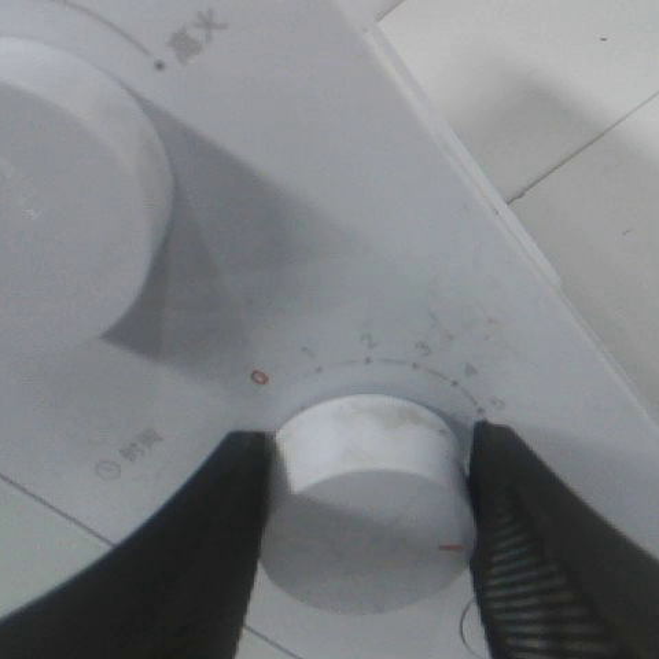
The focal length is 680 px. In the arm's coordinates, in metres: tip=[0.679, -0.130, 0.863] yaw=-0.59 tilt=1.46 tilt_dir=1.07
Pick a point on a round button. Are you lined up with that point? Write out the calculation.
Round button: at (50, 181)
Spot straight below the gripper: (363, 480)
Gap right in the image ≈ 0.006 m (as if seen from straight overhead; perspective puts the point's pixel left of the landing spot)
Gap up in the image ≈ -0.011 m (as if seen from straight overhead; perspective puts the point's pixel above the landing spot)
Image right, in the arm's axes = (cos(yaw), sin(yaw)) = (cos(-0.59), sin(-0.59)) = (0.831, -0.556)
Image up, in the arm's axes = (-sin(yaw), cos(yaw)) = (0.556, 0.831)
Move = gap right · image right + gap up · image up = 0.006 · (0.831, -0.556) + (-0.011) · (0.556, 0.831) = (-0.001, -0.012) m
New position = tip + move = (0.679, -0.130) + (-0.001, -0.012) = (0.678, -0.142) m
Length of the move = √((-0.001)² + (-0.012)²) = 0.012 m
Lined up (within 0.02 m)? 0.012 < 0.02, so yes
